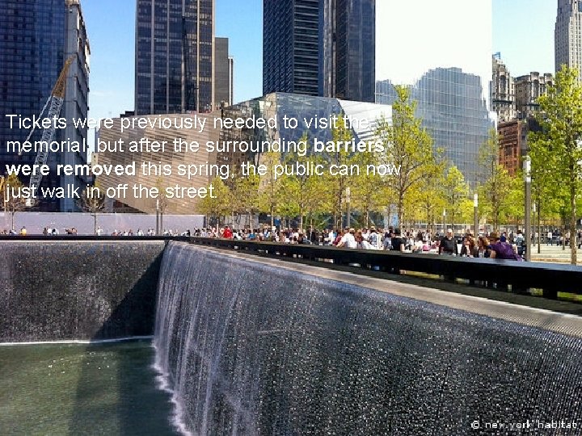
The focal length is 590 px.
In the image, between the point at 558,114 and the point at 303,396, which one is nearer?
the point at 303,396

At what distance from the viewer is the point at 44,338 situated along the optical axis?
57.5ft

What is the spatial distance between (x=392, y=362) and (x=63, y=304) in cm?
1631

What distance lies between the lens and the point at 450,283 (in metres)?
5.46

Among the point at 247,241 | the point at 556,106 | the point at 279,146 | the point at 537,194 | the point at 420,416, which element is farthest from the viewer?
the point at 279,146

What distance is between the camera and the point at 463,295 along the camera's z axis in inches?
158

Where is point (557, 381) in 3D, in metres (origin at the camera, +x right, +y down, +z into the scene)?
(0.93, 0.57, 2.08)

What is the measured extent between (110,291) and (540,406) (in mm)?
17474

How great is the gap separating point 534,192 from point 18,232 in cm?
5365

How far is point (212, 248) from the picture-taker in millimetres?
14484

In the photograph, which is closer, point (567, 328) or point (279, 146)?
point (567, 328)

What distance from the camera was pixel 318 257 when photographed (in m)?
11.5

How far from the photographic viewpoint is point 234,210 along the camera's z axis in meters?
64.2

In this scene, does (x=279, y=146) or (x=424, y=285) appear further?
(x=279, y=146)

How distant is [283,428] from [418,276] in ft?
8.41

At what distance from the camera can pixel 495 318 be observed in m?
2.65

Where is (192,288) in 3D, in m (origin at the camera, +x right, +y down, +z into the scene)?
(-1.83, 1.32, 11.08)

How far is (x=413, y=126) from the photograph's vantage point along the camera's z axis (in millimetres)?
30234

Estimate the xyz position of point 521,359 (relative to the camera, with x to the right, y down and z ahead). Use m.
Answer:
(0.88, 0.54, 2.28)

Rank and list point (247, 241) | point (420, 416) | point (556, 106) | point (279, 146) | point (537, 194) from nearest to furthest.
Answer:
point (420, 416)
point (247, 241)
point (556, 106)
point (537, 194)
point (279, 146)

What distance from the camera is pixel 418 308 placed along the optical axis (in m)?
3.28

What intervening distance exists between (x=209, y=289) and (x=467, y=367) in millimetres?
7183

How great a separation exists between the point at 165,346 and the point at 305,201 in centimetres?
3345
